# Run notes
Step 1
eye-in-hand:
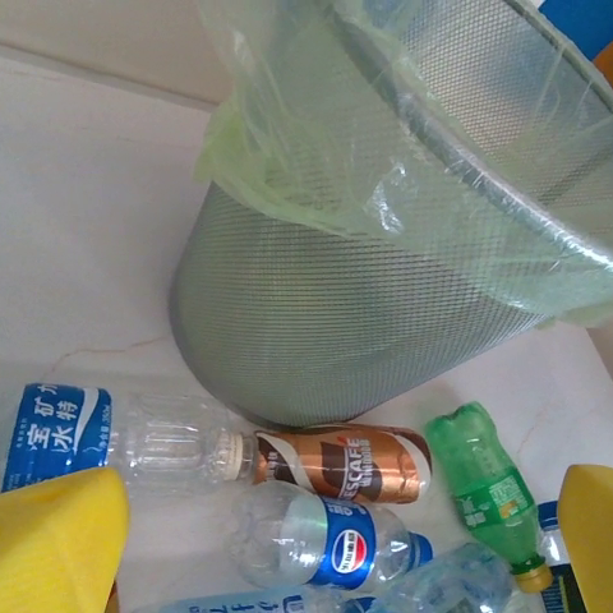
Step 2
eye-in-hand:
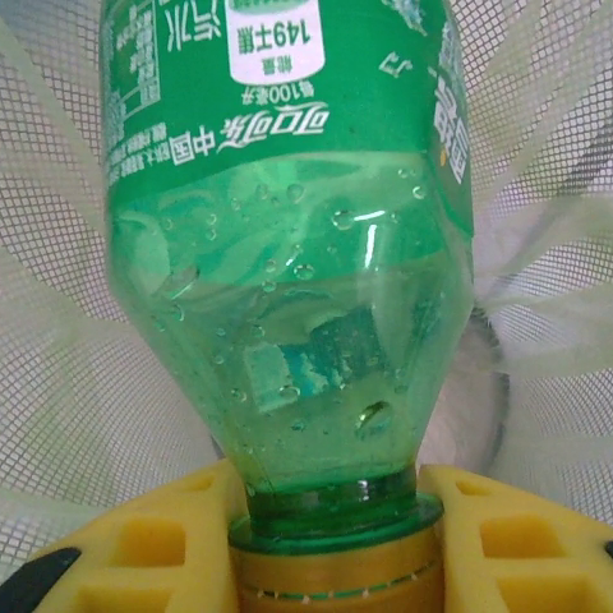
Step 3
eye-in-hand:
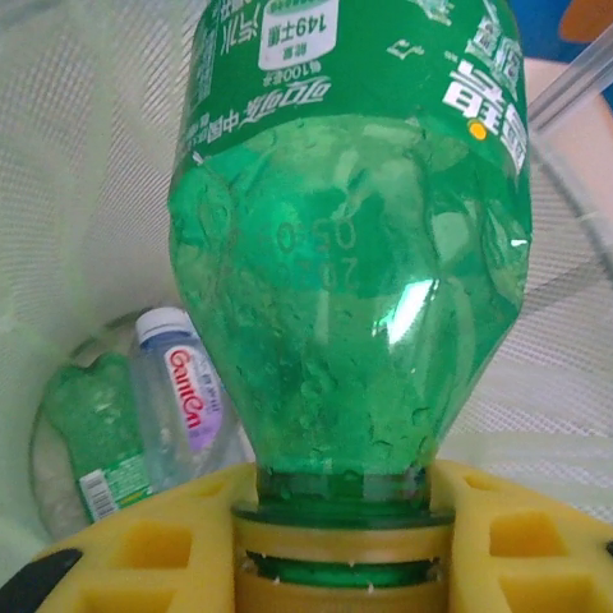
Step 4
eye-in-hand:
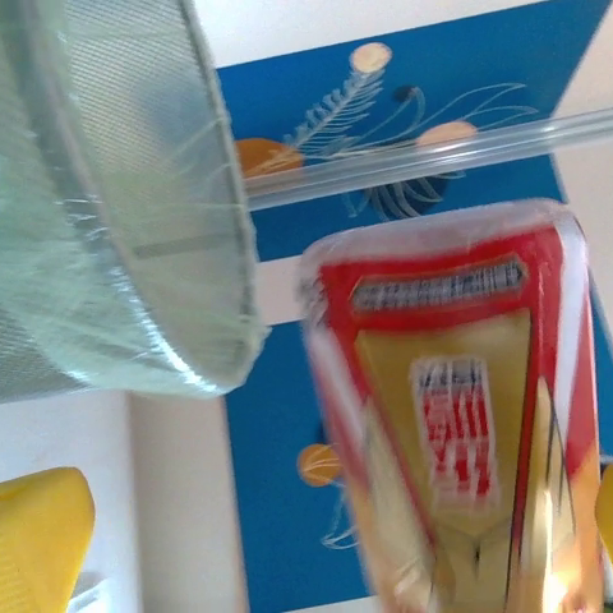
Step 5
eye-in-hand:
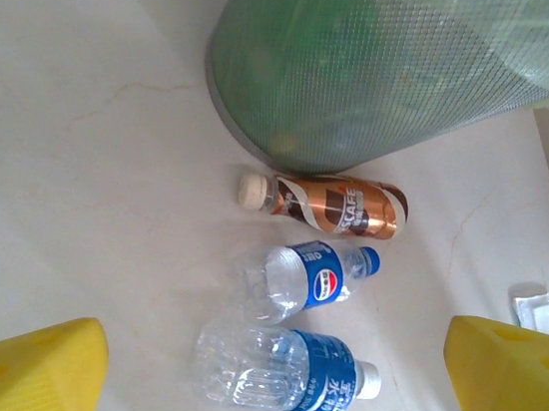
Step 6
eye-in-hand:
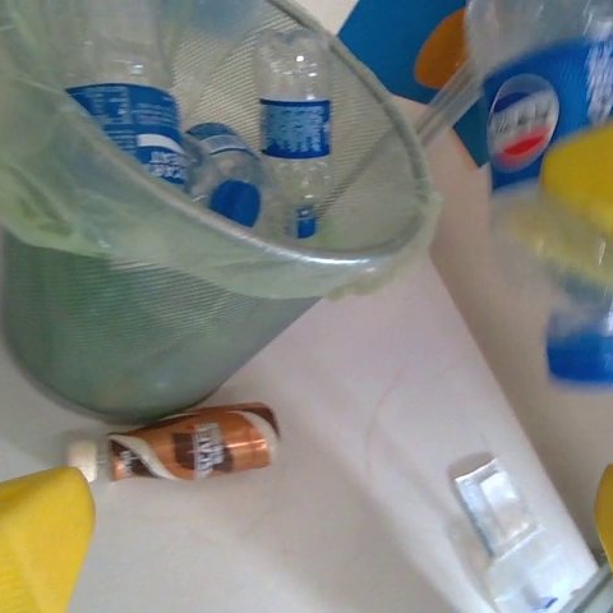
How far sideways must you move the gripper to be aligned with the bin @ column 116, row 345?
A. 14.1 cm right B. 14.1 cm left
B
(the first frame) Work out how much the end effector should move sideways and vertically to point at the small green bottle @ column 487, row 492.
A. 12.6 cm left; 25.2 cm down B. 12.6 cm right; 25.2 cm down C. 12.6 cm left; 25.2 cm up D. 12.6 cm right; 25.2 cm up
B
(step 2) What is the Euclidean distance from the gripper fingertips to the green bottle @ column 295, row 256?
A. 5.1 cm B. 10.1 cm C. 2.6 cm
A
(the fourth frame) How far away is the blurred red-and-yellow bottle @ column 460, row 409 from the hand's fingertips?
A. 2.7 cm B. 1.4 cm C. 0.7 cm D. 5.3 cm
A
